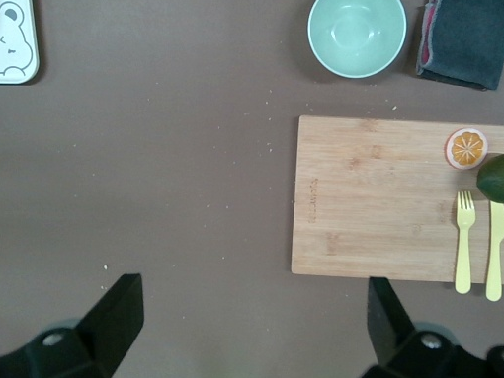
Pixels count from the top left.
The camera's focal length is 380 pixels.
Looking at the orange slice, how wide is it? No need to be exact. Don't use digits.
Six centimetres
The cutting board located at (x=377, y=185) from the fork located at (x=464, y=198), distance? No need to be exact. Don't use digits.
Twelve centimetres
